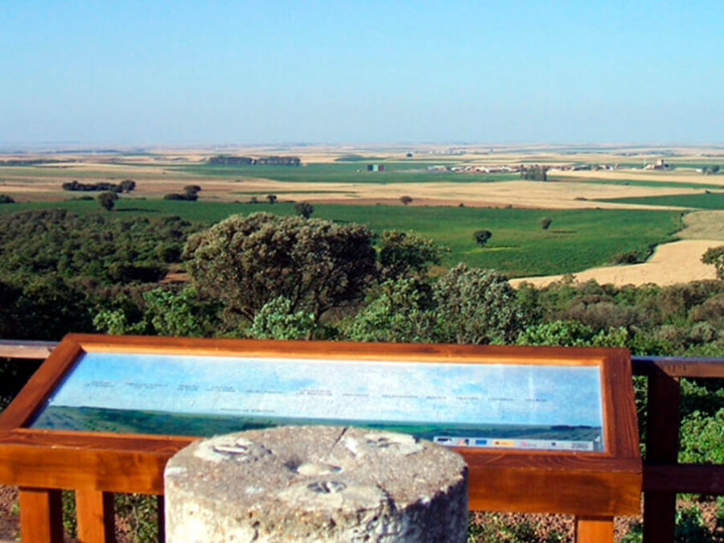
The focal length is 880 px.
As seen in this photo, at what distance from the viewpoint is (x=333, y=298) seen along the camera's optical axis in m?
25.2

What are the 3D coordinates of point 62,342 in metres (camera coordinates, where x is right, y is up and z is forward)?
(-1.09, -0.26, 3.24)

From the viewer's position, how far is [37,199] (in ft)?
254

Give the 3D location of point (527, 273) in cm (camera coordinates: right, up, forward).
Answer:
(809, -12, 4313)

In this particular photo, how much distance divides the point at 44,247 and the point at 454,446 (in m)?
42.2

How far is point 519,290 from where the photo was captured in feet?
79.5

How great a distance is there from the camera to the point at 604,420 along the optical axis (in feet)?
8.58

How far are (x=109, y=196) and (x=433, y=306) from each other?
58182mm

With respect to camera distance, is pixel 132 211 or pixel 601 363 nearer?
pixel 601 363

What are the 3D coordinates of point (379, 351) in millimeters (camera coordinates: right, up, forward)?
(59, -272, 2986)

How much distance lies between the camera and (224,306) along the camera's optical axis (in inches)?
911

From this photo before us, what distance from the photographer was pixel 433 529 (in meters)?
1.58

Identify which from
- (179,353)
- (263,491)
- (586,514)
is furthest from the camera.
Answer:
(179,353)

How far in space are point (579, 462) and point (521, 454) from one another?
161 millimetres

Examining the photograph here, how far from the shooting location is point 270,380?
2.95 meters

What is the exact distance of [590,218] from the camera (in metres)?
75.9

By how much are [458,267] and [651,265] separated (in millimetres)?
28012

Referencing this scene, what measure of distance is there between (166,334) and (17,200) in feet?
227

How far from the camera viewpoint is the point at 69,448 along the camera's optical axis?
2.63m

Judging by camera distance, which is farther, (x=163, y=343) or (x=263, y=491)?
(x=163, y=343)

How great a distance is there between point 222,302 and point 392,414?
2058 centimetres

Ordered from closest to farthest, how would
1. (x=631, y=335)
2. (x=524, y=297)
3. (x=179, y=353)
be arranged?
1. (x=179, y=353)
2. (x=631, y=335)
3. (x=524, y=297)

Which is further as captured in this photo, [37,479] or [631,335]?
[631,335]
